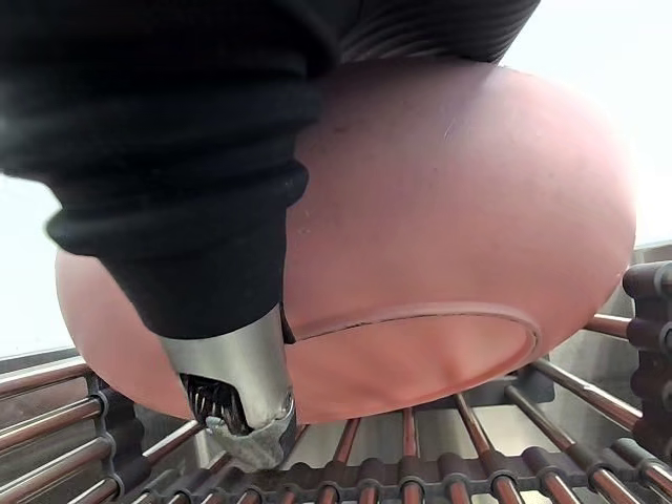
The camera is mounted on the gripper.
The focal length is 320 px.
[INFO] the cup at pixel <450, 264> depth from viewpoint: 8.4 cm
[INFO] point <566, 123> depth from viewpoint: 7.2 cm
[INFO] point <407, 189> depth from viewpoint: 8.1 cm
[INFO] point <276, 284> depth from viewpoint: 6.6 cm
[INFO] point <359, 311> depth from viewpoint: 8.4 cm
[INFO] point <403, 296> depth from viewpoint: 8.4 cm
[INFO] 3D distance between the cup at pixel <450, 264> and point <594, 119>: 4.9 cm
[INFO] range to point <307, 248>: 8.4 cm
